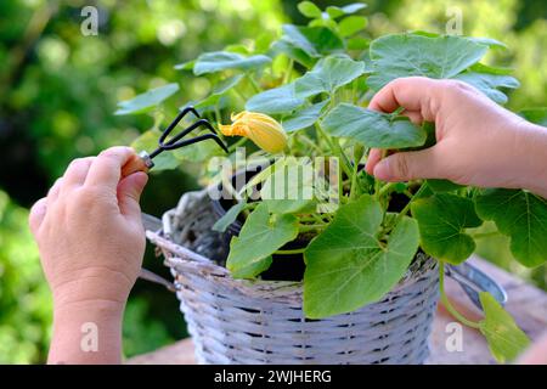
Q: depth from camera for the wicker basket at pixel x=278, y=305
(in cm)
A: Roughly 92.7 cm.
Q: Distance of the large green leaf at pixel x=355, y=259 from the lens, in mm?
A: Around 881 mm.
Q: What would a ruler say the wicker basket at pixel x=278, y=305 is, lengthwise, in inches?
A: around 10.9 in
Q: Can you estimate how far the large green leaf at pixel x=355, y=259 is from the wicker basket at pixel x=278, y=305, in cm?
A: 9.1 cm
